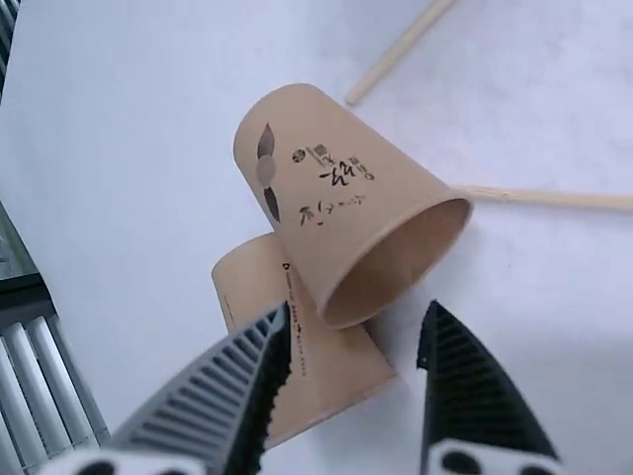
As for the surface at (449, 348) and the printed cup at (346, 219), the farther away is the printed cup at (346, 219).
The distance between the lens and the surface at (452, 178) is 183 mm.
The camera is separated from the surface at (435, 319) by 122 mm.
